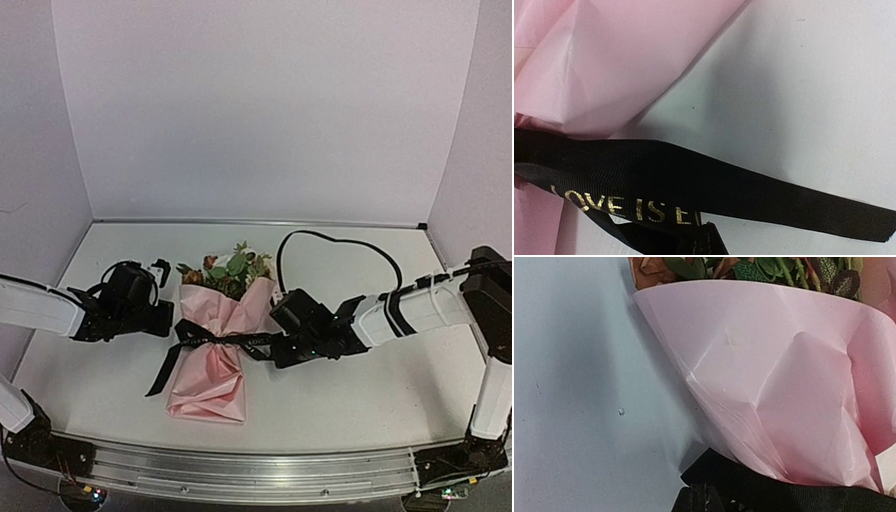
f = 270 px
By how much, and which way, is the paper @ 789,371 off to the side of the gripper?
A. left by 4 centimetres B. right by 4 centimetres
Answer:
B. right by 4 centimetres
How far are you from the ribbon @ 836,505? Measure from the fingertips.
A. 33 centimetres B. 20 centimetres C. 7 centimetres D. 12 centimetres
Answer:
C. 7 centimetres
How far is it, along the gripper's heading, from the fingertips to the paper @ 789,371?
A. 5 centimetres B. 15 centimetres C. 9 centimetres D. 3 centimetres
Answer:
A. 5 centimetres
